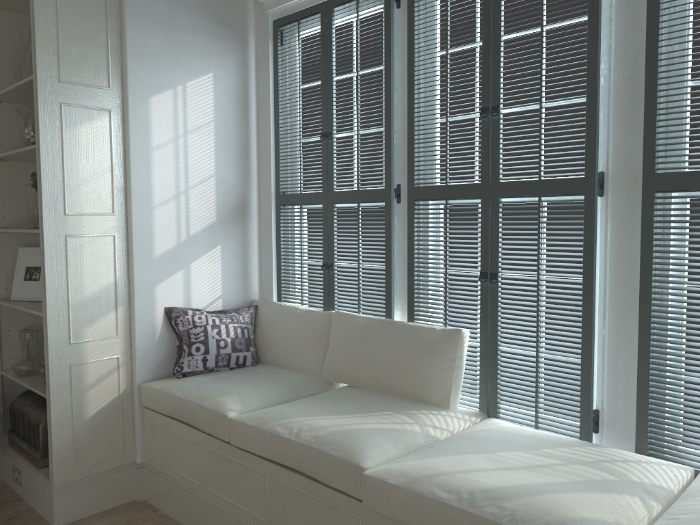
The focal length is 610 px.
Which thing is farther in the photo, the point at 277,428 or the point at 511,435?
the point at 277,428

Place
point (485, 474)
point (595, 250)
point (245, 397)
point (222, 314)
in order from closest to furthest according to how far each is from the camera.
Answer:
point (485, 474)
point (595, 250)
point (245, 397)
point (222, 314)

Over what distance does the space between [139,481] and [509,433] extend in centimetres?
194

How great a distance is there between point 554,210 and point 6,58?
3.12 metres

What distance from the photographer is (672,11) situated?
2.02 m

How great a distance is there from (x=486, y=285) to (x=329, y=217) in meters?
0.98

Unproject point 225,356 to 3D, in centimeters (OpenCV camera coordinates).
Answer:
(-65, 49, 317)

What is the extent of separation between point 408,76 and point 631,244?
1.22 m

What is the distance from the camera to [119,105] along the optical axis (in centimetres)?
298

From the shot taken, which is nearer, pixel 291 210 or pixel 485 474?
pixel 485 474

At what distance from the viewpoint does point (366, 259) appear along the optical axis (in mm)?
2976

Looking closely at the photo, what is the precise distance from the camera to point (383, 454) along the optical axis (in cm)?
209

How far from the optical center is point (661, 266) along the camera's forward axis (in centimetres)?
210

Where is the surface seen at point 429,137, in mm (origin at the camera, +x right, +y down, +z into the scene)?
(353, -555, 2685)

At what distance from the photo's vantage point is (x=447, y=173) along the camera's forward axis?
8.56 feet

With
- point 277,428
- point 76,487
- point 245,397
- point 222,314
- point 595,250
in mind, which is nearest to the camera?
point 595,250

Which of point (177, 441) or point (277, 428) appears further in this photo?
point (177, 441)

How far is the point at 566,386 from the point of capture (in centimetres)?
229

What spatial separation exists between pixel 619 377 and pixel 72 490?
2496 mm

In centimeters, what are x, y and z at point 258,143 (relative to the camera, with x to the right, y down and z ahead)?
(-54, -70, 354)

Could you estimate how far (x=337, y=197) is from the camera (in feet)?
10.1

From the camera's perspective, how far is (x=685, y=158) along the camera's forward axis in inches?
79.7

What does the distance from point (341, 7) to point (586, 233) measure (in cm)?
174
